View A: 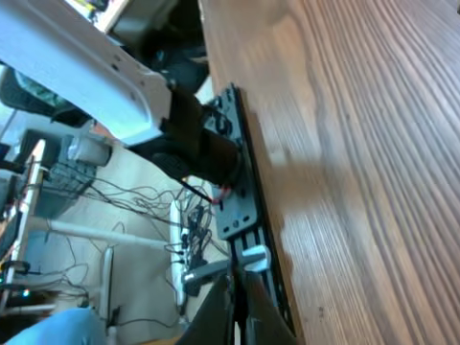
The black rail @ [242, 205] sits 0.38 m from the camera.
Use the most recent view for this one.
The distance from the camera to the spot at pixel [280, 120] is 0.41 m.
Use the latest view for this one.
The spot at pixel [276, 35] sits 0.47 m from the camera.
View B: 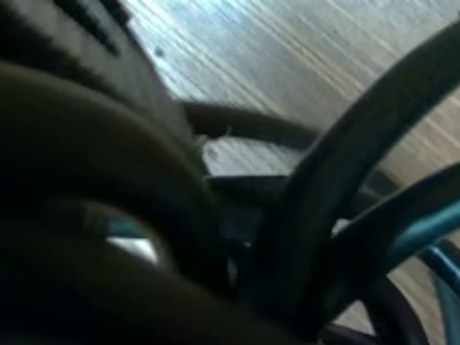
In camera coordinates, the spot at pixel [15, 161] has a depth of 0.05 m.
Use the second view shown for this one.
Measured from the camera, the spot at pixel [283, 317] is 0.08 m away.
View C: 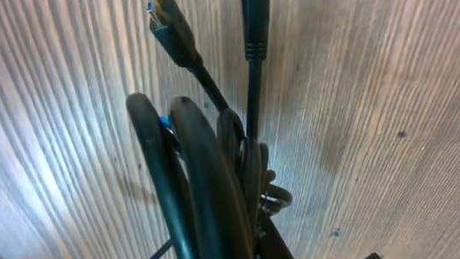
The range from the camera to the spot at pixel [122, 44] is 0.16 m.
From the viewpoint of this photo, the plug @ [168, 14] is 0.09 m away.
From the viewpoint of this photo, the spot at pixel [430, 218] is 0.22 m away.
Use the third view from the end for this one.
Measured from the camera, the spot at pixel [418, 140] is 0.28 m away.
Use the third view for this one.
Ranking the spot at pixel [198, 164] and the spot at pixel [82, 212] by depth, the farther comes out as the spot at pixel [82, 212].
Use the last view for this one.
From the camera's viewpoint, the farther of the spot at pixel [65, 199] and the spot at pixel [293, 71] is the spot at pixel [65, 199].
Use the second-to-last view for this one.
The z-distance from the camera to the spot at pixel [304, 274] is 0.09 m.
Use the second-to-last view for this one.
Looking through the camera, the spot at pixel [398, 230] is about 0.09 m away.
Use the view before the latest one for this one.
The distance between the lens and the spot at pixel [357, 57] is 0.20 m.
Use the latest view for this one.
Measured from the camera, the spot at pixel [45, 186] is 0.24 m away.
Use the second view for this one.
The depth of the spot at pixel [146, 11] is 0.23 m.
